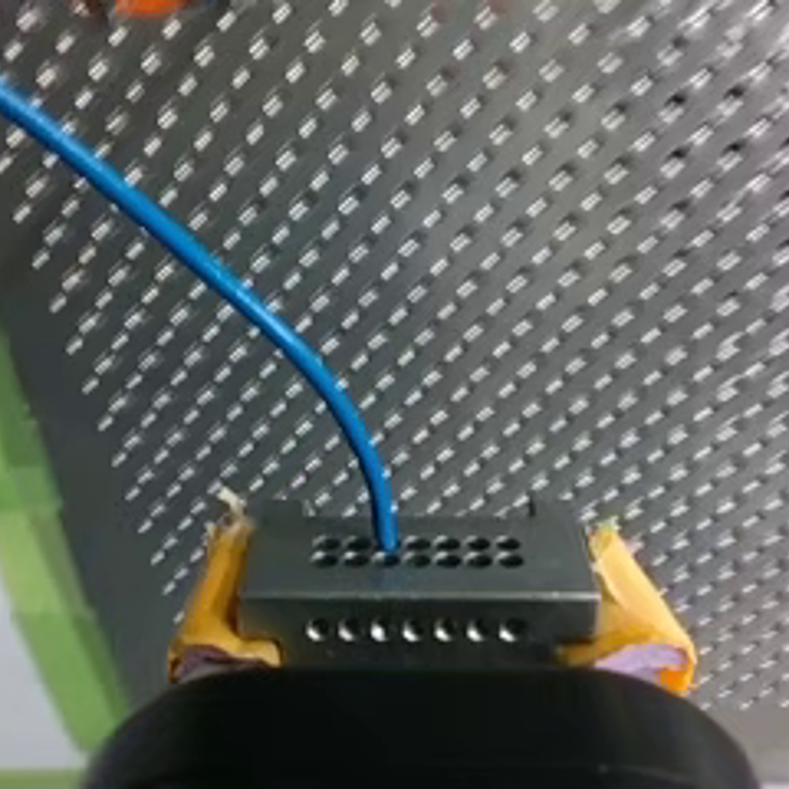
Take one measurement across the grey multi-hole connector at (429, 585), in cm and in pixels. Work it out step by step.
True size ≈ 4.1 cm
Edge pixels: (241, 585), (596, 585)
Apparent size = 596 - 241 = 355 px
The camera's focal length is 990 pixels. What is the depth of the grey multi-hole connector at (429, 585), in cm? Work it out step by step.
Distance from the camera = focal length × true size / apparent size = 990 × 4.1 / 355 = 11.4 cm
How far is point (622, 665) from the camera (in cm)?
11.3
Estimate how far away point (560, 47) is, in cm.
34.3
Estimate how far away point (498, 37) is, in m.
0.34
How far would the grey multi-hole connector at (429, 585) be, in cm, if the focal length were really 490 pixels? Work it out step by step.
Distance from the camera = focal length × true size / apparent size = 490 × 4.1 / 355 = 5.7 cm
